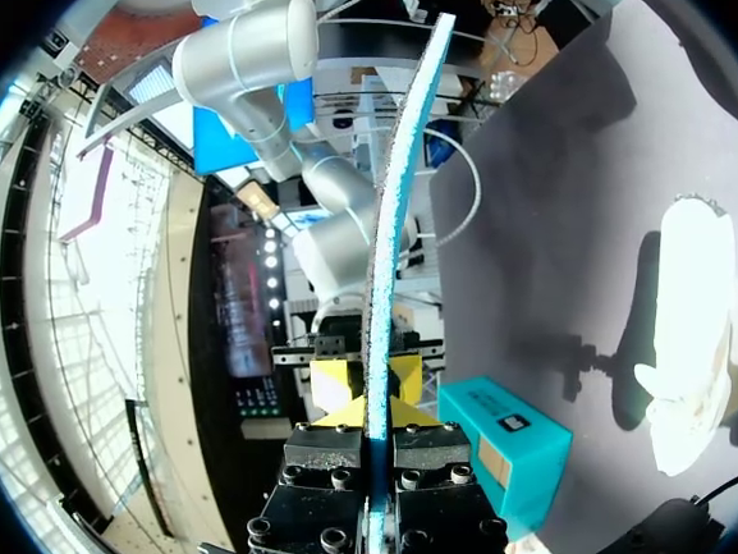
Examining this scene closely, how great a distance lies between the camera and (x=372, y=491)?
74 mm

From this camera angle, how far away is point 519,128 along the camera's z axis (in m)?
0.411

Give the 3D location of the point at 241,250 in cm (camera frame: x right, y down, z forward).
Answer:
(-287.4, -63.4, 560.3)

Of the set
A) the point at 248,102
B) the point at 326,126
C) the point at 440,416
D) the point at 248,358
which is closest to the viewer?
the point at 248,102

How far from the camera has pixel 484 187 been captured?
594 millimetres

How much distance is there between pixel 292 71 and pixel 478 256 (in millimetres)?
604

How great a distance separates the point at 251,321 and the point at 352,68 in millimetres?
5137

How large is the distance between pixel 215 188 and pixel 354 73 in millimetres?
4450

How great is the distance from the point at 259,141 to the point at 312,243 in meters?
0.209

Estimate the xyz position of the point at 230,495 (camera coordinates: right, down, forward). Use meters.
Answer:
(-3.176, 4.781, 3.949)

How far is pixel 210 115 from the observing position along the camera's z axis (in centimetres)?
101.9

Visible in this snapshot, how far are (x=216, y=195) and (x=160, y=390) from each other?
436.4 centimetres

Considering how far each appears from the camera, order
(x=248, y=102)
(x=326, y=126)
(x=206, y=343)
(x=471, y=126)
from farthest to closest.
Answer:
1. (x=206, y=343)
2. (x=326, y=126)
3. (x=471, y=126)
4. (x=248, y=102)

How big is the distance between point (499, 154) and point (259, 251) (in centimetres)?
589.1

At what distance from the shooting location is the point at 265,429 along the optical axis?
5049 millimetres

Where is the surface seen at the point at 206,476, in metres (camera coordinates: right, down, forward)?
(-3.386, 3.959, 3.623)

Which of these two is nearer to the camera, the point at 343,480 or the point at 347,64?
the point at 343,480

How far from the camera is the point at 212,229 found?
5451 millimetres

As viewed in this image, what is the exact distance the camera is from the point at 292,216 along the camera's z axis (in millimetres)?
5922

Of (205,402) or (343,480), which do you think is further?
(205,402)

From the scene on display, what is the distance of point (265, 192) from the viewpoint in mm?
5030

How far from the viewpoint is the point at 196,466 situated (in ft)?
11.634

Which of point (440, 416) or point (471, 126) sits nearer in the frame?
point (440, 416)
